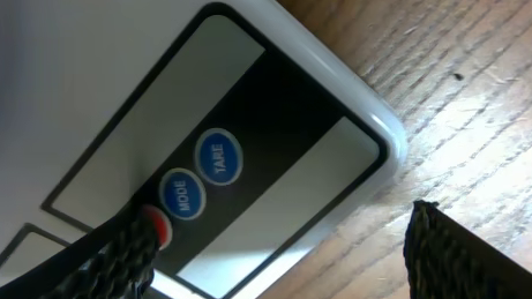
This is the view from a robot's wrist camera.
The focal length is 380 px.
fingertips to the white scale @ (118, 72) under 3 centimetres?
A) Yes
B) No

B)

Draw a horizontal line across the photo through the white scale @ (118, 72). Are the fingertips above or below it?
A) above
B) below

B)

